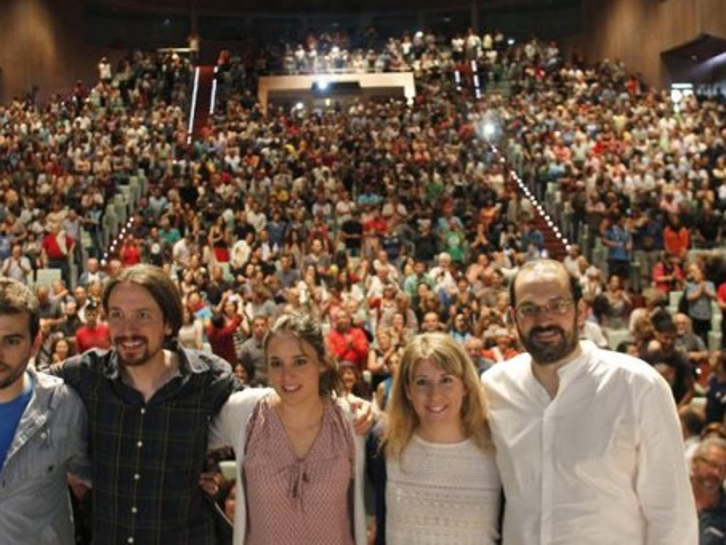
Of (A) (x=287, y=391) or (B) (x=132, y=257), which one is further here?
(B) (x=132, y=257)

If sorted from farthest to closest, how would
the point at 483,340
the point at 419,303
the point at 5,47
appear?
the point at 5,47 → the point at 419,303 → the point at 483,340

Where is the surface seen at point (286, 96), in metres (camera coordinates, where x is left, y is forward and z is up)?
(1.83, 24.70, 4.18)

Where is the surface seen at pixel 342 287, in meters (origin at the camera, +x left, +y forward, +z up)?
(0.21, 10.69, -0.16)

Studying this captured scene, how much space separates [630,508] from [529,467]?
0.90 ft

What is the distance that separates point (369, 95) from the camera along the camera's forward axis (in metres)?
24.4

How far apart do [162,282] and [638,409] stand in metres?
1.33

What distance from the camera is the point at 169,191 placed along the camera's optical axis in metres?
14.7

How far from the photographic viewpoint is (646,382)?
2660 mm

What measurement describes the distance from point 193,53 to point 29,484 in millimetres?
26288

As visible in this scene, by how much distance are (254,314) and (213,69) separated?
1738 cm

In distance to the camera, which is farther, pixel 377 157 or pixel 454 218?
pixel 377 157

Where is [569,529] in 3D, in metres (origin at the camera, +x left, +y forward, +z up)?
(-0.53, 2.64, -0.66)

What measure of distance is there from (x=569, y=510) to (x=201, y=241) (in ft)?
33.8

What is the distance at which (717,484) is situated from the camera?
4258mm

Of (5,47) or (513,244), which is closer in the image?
(513,244)

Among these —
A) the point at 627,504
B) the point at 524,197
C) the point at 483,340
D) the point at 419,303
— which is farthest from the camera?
the point at 524,197

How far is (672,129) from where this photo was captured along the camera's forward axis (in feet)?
56.2

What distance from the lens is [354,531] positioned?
287 cm

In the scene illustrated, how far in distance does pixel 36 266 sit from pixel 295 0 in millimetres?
21813

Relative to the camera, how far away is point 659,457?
2601 mm

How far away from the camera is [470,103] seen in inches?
826

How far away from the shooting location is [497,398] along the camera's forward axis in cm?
285
